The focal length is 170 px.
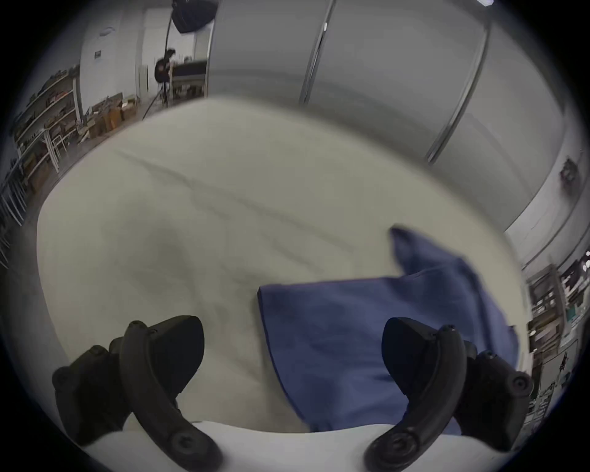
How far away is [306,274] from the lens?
0.175m

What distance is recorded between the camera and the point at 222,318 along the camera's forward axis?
0.135 metres

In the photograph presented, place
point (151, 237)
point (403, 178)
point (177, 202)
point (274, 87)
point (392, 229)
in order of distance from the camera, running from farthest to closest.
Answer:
point (274, 87)
point (403, 178)
point (392, 229)
point (177, 202)
point (151, 237)

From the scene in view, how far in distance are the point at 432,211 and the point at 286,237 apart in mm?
351

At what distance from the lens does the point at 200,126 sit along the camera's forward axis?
0.343 metres

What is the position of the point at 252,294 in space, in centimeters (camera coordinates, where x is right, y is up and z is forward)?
(-4.0, -5.3, 15.3)

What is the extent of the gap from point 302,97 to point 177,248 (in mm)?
1329

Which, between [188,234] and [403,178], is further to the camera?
[403,178]

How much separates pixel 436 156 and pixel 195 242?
1.454m

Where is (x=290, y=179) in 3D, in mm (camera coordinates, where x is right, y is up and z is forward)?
(-8, 90, 264)

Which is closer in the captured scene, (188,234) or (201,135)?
(188,234)

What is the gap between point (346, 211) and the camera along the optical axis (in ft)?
0.803

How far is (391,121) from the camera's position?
0.896 metres

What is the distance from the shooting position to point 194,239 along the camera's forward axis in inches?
6.80

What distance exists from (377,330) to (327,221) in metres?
0.144

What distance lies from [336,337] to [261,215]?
15.9 centimetres

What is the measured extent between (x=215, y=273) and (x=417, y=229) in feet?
1.036

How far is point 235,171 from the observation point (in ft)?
0.828

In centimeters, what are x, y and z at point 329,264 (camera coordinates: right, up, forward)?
(3.8, -3.0, 18.7)

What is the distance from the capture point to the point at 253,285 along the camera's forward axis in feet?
0.519

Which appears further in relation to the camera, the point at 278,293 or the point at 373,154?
the point at 373,154

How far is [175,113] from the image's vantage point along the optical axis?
394 millimetres

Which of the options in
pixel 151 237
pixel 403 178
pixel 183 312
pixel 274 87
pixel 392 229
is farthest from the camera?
pixel 274 87
